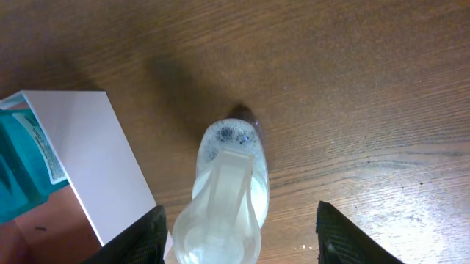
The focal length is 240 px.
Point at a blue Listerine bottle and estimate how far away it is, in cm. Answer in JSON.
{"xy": [33, 177], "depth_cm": 15.8}
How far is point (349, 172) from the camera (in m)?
0.245
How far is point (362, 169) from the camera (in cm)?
24.3
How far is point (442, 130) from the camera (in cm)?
22.8
